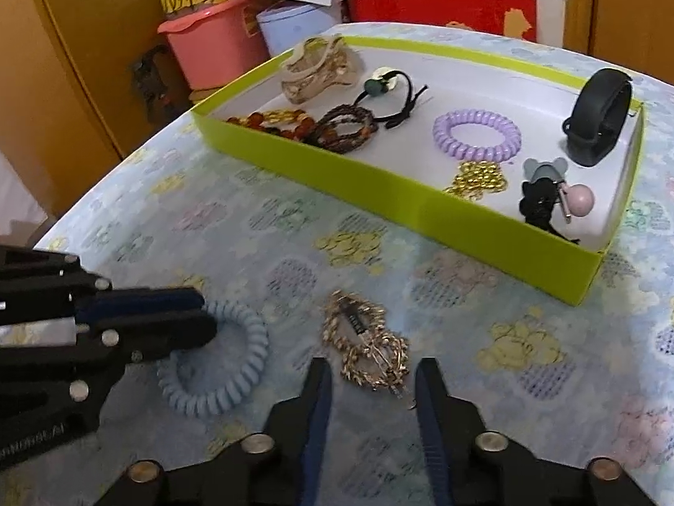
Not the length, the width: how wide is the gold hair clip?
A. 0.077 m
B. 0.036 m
B
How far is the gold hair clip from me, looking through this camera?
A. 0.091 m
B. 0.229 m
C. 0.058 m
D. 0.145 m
D
